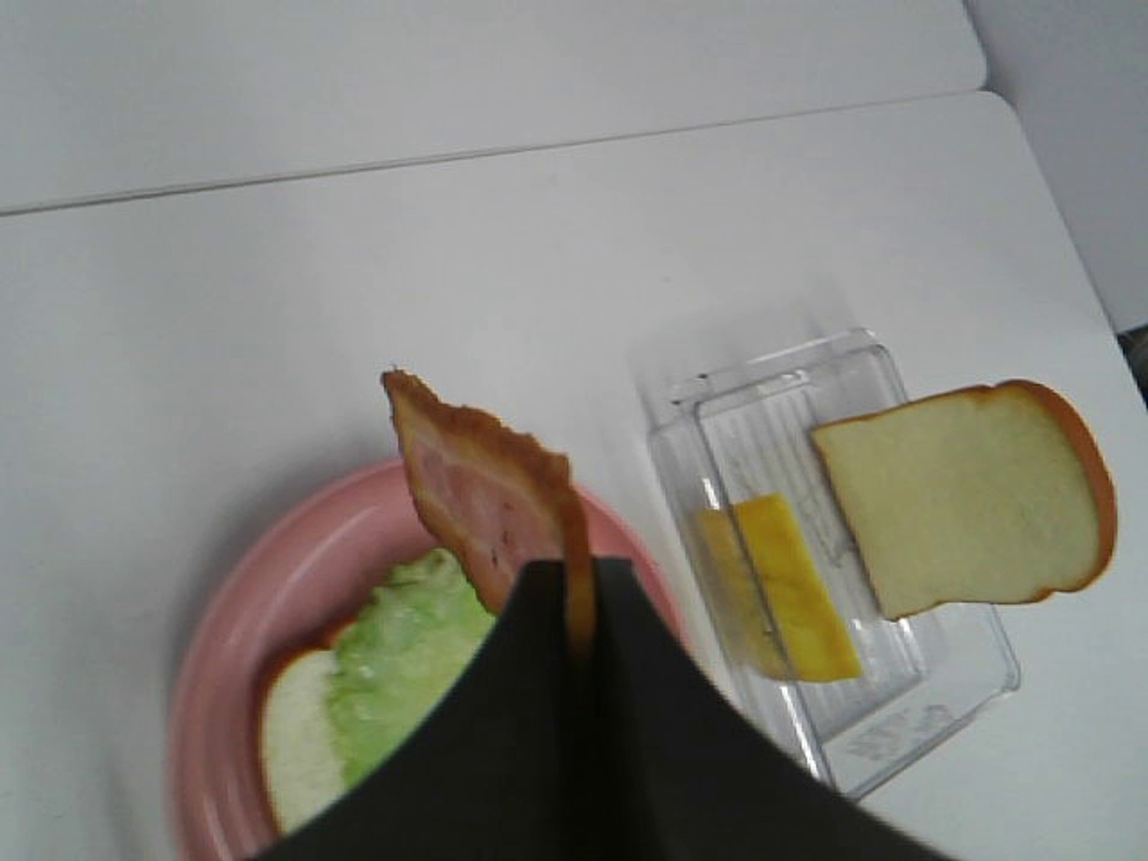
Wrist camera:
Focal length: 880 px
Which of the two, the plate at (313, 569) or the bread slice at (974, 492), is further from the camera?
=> The bread slice
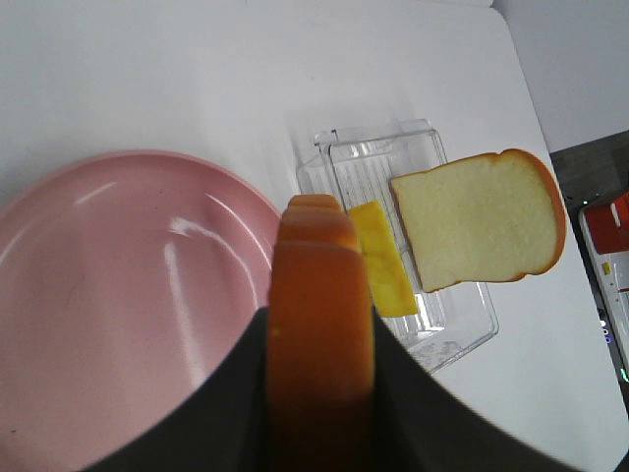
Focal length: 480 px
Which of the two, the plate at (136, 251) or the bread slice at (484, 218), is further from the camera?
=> The bread slice
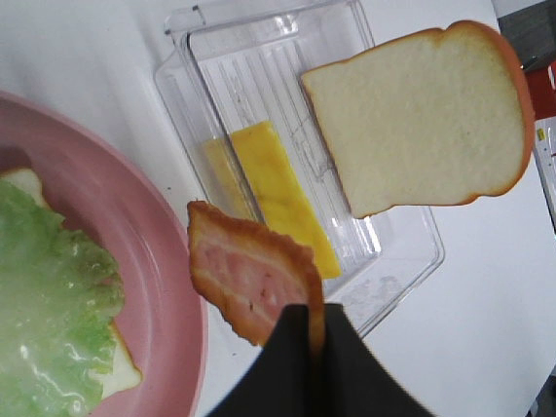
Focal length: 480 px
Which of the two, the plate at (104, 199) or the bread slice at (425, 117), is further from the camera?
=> The bread slice
